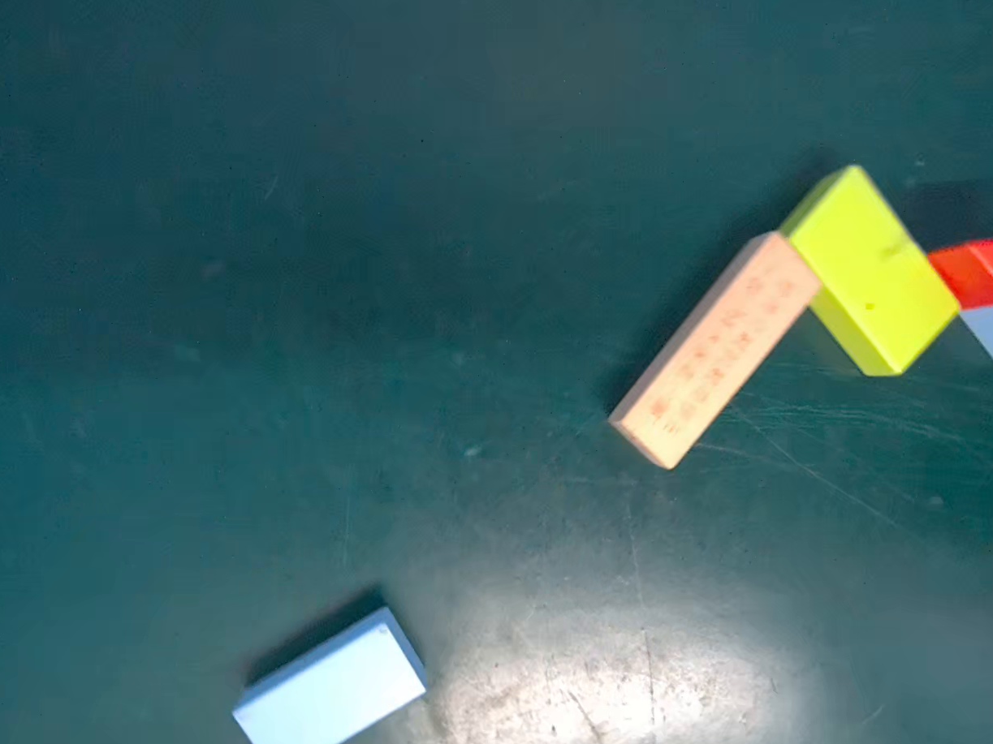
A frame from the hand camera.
Prompt: How long is the lime green block located at (883, 304) please in centimeters? Answer in JSON.
Response: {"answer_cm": 6.3}

Prompt: Tell me how far into the scene the lime green block located at (883, 304) sits, measured from the camera. (in centimeters) Answer in JSON.
Response: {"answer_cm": 18.2}

